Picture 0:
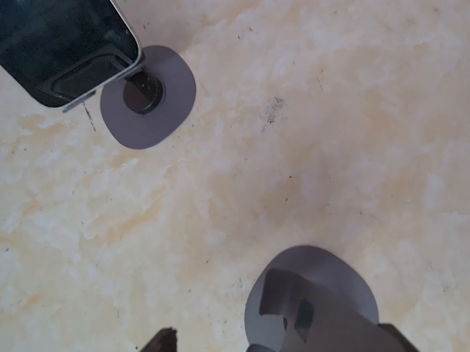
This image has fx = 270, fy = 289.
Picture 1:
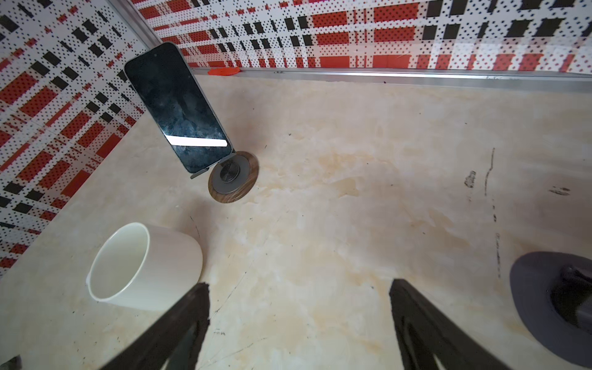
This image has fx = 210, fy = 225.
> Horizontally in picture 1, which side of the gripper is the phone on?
left
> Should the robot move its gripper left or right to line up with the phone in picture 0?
left
